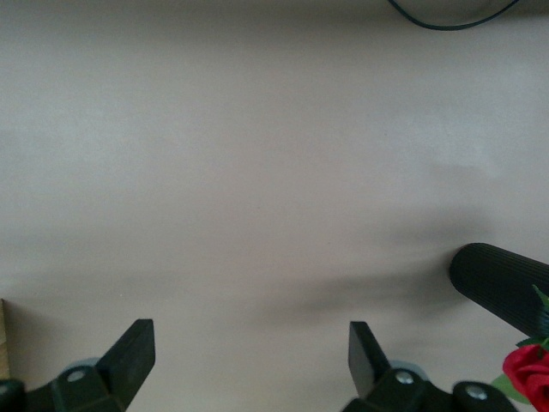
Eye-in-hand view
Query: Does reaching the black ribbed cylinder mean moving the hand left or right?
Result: right
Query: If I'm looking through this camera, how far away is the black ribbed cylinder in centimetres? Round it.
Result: 45
